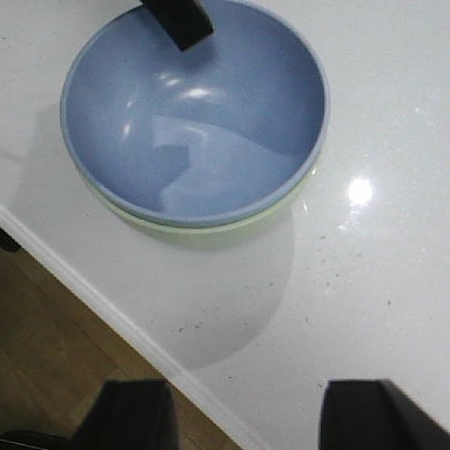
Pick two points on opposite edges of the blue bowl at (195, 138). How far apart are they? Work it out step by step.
Physical size ≈ 13.2 cm
Edges: (61, 113), (327, 113)
Apparent size = 327 - 61 = 266 px
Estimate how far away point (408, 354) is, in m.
0.307
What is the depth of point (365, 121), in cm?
37.0
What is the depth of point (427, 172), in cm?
35.3
